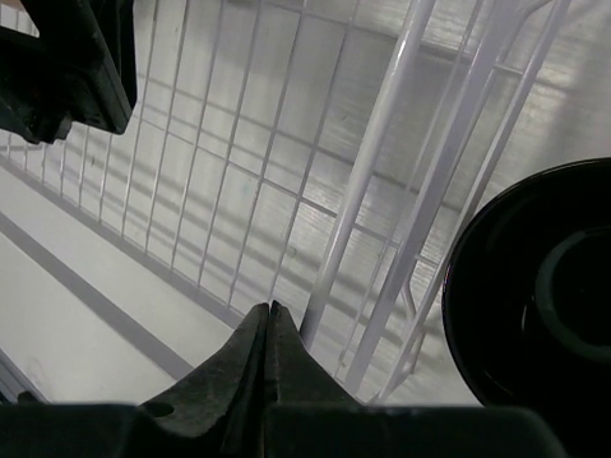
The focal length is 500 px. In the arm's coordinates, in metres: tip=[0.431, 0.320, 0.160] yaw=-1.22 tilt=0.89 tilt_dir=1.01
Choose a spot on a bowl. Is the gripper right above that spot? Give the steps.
Bowl: pixel (565, 288)
Spot straight below the gripper: (447, 244)
Gap right in the image ≈ 0.058 m
Gap up in the image ≈ -0.011 m
Image right, in the arm's axes = (cos(yaw), sin(yaw)) = (cos(-1.22), sin(-1.22)) = (0.344, -0.939)
Image up, in the arm's axes = (-sin(yaw), cos(yaw)) = (0.939, 0.344)
Move = gap right · image right + gap up · image up = 0.058 · (0.344, -0.939) + (-0.011) · (0.939, 0.344) = (0.010, -0.058) m
Goal = tip + move = (0.431, 0.320) + (0.010, -0.058) = (0.441, 0.262) m
Distance to move = √(0.010² + (-0.058)²) = 0.059 m
Lined up (within 0.02 m)? 0.059 ≥ 0.02, so no
